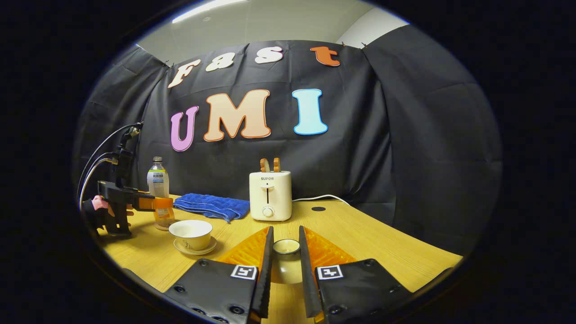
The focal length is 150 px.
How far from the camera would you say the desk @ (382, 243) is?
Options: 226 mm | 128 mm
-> 226 mm
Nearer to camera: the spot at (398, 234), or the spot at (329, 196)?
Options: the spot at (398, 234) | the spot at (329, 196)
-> the spot at (398, 234)
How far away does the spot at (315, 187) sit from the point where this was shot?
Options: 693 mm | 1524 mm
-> 693 mm
